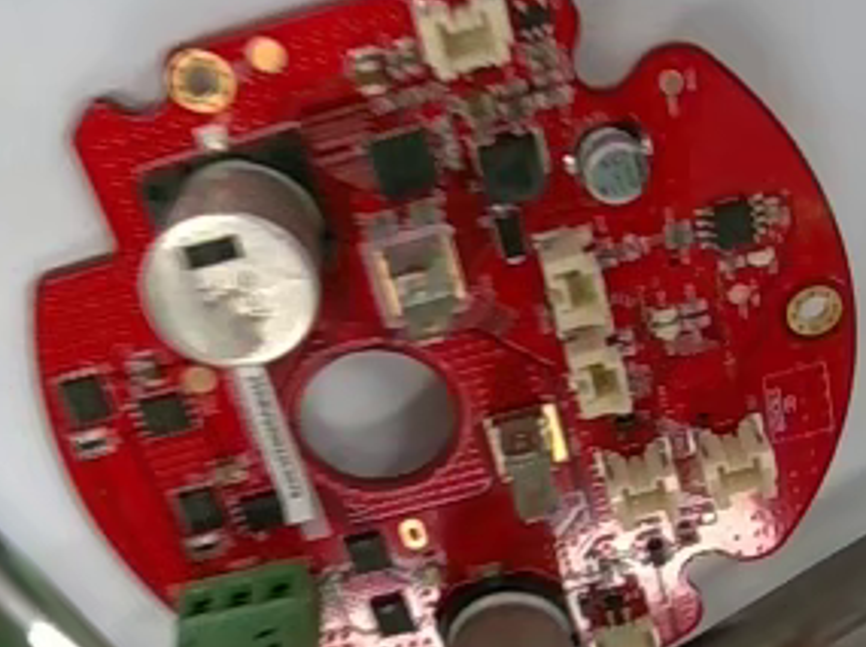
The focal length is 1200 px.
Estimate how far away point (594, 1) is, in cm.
12.6
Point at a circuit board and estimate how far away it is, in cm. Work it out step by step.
Location: (651, 326)
Opposite edges: (37, 362), (853, 308)
Span in the image = √((853 - 37)² + (362 - 308)²) = 818 px
Actual span ≈ 9.0 cm
Distance from the camera = focal length × actual span / span in the image = 1200 × 9.0 / 818 = 13.2 cm
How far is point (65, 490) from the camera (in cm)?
14.1
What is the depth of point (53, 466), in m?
0.140
